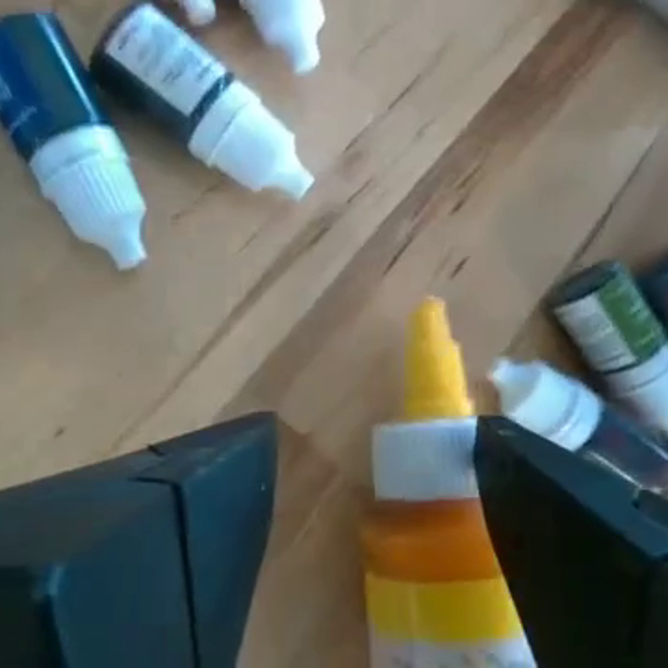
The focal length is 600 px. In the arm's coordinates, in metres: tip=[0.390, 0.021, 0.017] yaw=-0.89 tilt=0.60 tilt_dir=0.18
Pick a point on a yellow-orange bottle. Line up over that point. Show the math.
Yellow-orange bottle: pixel (433, 487)
Where the gripper would land: (338, 434)
Gap right in the picture ~ 0.011 m
Gap up in the picture ~ -0.009 m
Picture right, in the arm's axes = (cos(yaw), sin(yaw)) = (cos(-0.89), sin(-0.89)) = (0.629, -0.777)
Picture up, in the arm's axes = (-sin(yaw), cos(yaw)) = (0.777, 0.629)
Move = gap right * picture right + gap up * picture up = 0.011 * (0.629, -0.777) + (-0.009) * (0.777, 0.629) = (0.000, -0.014) m
Target = tip + move = (0.390, 0.021) + (0.000, -0.014) = (0.390, 0.007) m
Distance to move = sqrt(0.000**2 + (-0.014)**2) = 0.014 m
Lined up before the move (within 0.02 m)? 0.014 < 0.02, so yes
